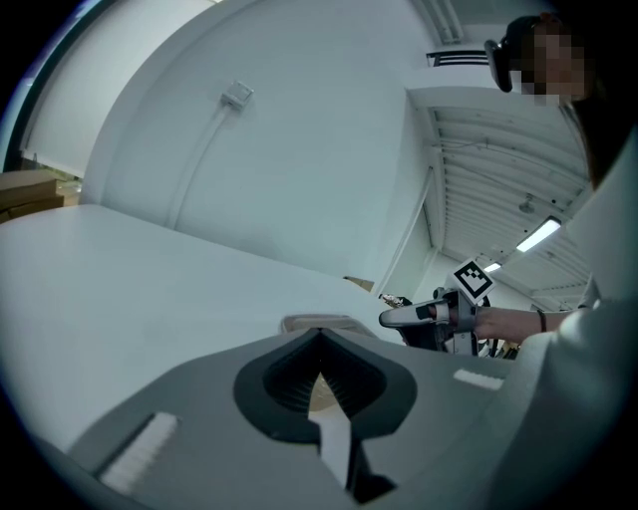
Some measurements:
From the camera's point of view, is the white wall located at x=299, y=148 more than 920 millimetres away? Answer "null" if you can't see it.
no
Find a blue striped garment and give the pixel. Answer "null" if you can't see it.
null
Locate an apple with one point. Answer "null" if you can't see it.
null
